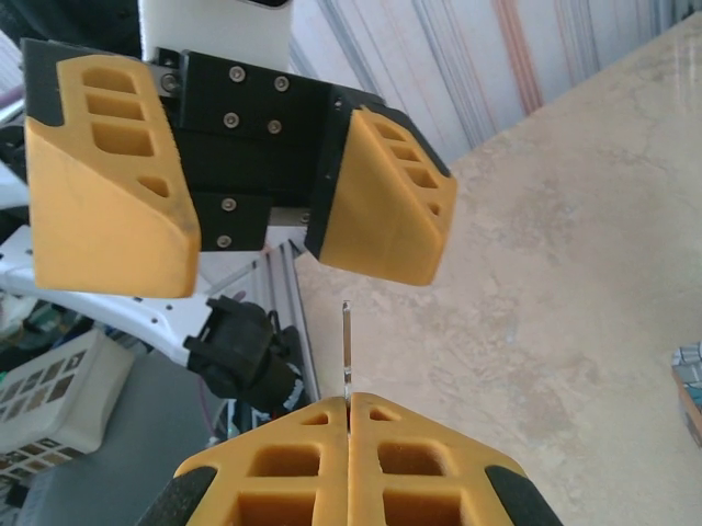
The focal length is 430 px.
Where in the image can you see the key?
(346, 345)

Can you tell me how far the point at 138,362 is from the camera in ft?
2.47

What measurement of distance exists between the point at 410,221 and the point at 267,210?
6.9cm

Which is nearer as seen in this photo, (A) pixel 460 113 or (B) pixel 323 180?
(B) pixel 323 180

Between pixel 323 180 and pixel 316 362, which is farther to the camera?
pixel 316 362

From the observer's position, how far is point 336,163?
15.1cm

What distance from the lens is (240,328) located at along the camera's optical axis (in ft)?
1.44

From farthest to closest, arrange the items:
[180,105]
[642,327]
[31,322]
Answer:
1. [31,322]
2. [642,327]
3. [180,105]

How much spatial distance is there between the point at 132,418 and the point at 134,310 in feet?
1.05

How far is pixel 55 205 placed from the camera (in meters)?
0.08

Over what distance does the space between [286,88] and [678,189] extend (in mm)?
460

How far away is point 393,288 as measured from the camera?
1.815ft

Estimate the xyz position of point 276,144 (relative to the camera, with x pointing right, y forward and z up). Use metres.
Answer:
(-0.028, 0.158, 0.043)

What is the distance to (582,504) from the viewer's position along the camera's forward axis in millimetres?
304

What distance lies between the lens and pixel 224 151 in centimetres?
15.0

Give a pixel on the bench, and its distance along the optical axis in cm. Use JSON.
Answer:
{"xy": [570, 274], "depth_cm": 43.4}

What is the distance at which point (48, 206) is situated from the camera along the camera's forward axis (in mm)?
79

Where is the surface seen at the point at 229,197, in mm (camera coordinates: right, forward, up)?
(-45, 155, 23)

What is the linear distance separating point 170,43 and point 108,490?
0.64m
